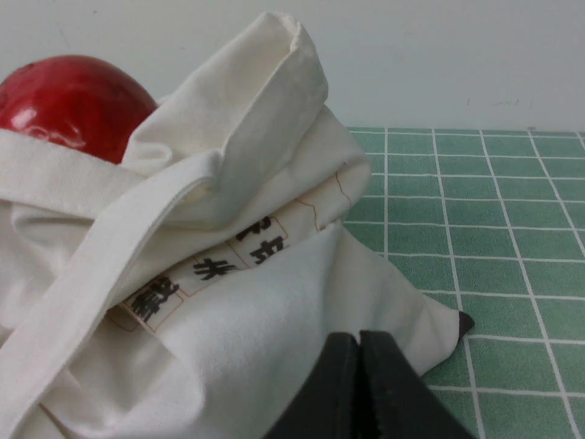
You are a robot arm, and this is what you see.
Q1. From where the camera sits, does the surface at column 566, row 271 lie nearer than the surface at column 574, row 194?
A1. yes

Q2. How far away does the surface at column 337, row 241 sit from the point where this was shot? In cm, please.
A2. 30.9

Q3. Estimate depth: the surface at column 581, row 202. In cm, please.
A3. 52.6

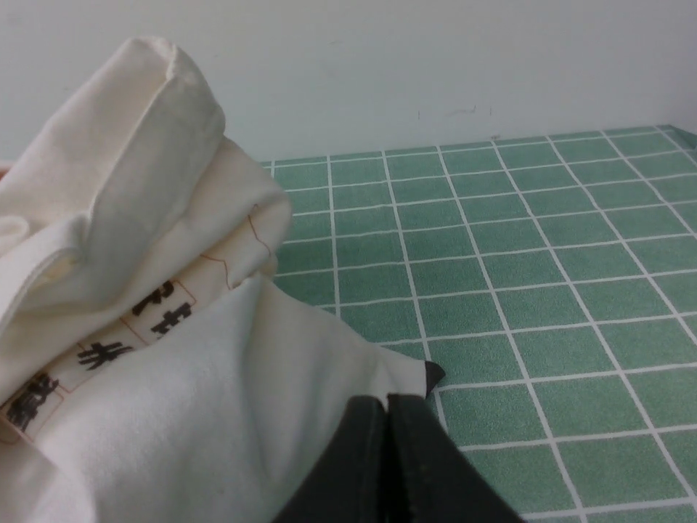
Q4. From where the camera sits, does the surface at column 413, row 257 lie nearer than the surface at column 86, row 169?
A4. no

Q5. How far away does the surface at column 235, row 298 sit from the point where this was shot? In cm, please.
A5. 29.6

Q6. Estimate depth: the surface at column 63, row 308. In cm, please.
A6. 25.1

